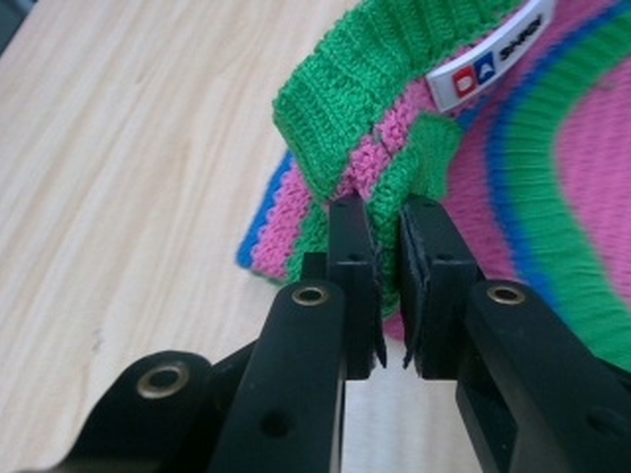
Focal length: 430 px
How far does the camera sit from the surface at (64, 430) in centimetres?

18.6 centimeters

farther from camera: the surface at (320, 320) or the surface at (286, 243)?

The surface at (286, 243)

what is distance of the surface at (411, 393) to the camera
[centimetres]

13.2 centimeters

